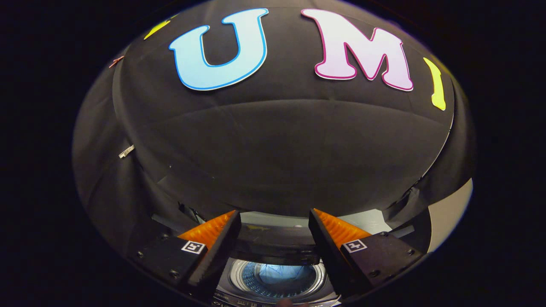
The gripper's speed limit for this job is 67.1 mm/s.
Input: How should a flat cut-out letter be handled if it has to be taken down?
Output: Hold it gently by its edges and ease it off slowly so it doesn't bend or tear.
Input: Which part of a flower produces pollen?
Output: The anther
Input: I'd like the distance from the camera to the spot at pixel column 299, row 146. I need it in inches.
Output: 16.1 inches
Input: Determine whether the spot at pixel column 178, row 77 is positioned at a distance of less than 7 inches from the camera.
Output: no
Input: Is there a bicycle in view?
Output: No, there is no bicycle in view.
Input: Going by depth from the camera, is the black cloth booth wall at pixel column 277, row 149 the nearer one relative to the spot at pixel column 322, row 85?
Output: no
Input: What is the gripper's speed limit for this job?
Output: The gripper's speed limit is 67.1 mm/s.
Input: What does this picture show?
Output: A round fisheye view shows two orange-tipped gripper fingers in front of a black cloth-like backdrop with colourful letters, and a round object with a blue interior at the bottom.
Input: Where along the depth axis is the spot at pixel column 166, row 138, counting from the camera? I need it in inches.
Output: 17.8 inches
